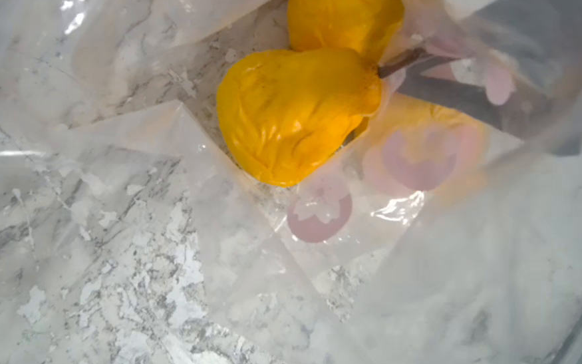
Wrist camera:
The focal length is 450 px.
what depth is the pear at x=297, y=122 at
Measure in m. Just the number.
0.217
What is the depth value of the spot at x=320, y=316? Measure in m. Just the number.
0.284
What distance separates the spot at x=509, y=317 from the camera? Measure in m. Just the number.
0.355
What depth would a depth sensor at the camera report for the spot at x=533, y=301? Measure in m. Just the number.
0.366
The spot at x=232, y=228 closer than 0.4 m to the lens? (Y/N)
Y
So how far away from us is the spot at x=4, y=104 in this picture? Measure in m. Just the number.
0.196
